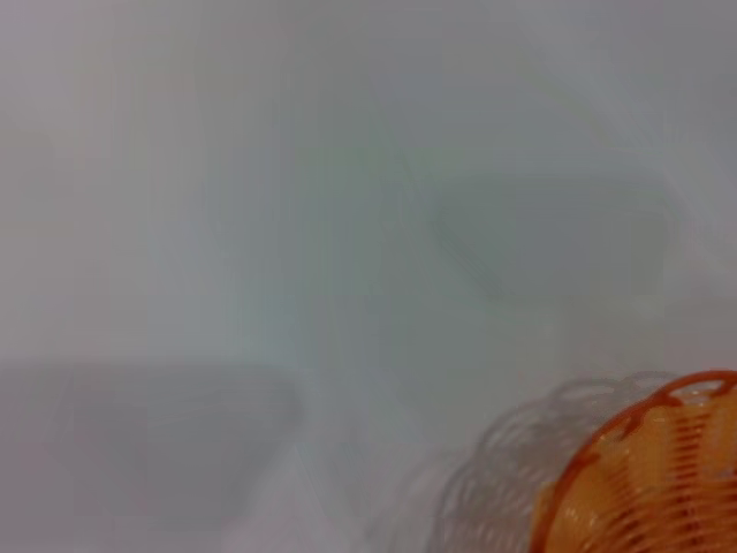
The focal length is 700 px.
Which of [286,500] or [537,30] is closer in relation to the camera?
[286,500]

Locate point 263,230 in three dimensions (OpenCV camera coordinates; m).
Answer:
(-0.034, -0.017, 0.247)

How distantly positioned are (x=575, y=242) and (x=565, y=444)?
81 millimetres

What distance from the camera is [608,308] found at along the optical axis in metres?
0.27

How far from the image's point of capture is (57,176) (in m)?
0.24

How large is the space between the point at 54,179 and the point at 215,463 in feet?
0.36

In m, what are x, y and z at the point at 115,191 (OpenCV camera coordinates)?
(-0.083, -0.030, 0.239)

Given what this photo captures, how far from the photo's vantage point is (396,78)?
291mm

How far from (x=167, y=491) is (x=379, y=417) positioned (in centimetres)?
6.9

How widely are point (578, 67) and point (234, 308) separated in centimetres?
19.7

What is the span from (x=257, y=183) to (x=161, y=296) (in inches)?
2.17

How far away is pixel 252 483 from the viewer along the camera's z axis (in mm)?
211

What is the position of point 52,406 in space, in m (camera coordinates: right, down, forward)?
(-0.090, 0.037, 0.206)

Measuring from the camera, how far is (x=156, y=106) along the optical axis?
0.842 ft

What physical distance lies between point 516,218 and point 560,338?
50 mm

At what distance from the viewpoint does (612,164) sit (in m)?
0.30

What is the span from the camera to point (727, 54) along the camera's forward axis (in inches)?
13.81

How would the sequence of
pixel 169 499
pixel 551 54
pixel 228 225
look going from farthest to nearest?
pixel 551 54, pixel 228 225, pixel 169 499

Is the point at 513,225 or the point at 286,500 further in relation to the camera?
the point at 513,225

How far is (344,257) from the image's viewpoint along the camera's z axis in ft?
0.82

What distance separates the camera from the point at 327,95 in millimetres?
279

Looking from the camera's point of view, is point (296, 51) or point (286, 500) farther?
point (296, 51)

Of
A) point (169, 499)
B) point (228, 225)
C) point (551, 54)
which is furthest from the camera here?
point (551, 54)
